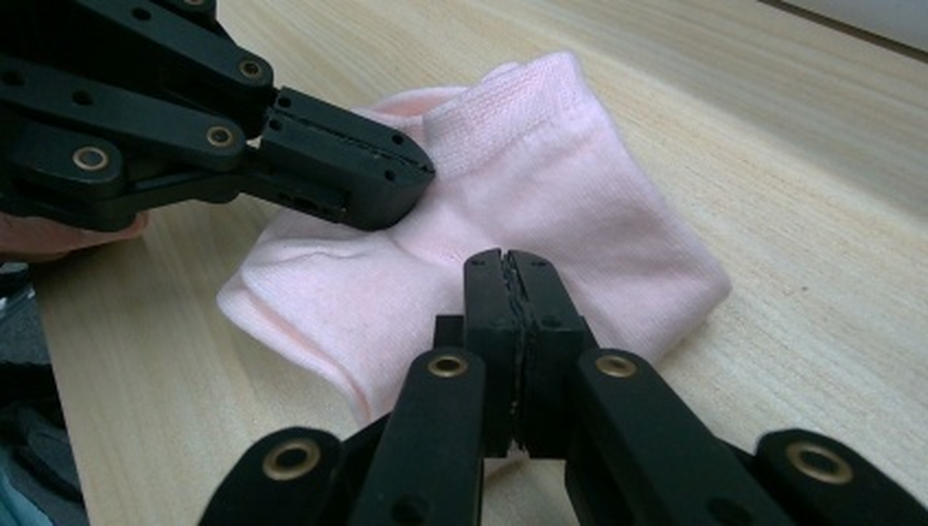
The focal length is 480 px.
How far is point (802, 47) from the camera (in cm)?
13.6
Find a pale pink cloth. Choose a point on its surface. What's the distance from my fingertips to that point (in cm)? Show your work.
Where the fingertips would meet: pixel (500, 290), depth: about 11.2 cm
Pale pink cloth: pixel (335, 292), depth: about 9.3 cm
Ahead = object depth - fingertip depth = 9.3 - 11.2 = -1.9 cm
Right of the fingertips: about -3.4 cm
Down from the fingertips: about -0.1 cm
Straight-line distance = sqrt(ahead^2 + right^2 + down^2) = sqrt((-1.9)^2 + (-3.4)^2 + (-0.1)^2) = 3.9 cm
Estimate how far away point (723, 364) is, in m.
0.101
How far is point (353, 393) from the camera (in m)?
0.087
